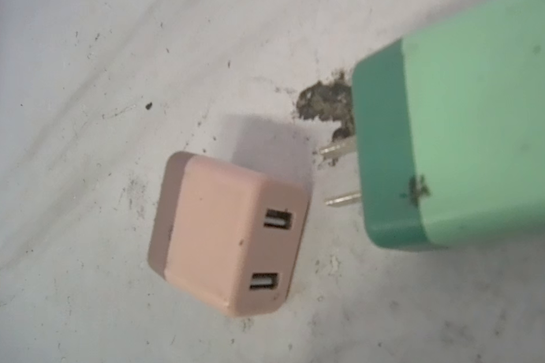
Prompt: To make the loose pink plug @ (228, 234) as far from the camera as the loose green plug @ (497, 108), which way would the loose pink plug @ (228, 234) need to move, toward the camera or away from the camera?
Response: Toward the camera

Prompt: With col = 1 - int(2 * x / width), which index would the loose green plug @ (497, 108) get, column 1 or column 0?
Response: Column 0

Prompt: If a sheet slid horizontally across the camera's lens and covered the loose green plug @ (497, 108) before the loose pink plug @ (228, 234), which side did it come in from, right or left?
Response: Right

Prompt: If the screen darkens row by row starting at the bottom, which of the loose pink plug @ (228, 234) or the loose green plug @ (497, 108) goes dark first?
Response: The loose pink plug

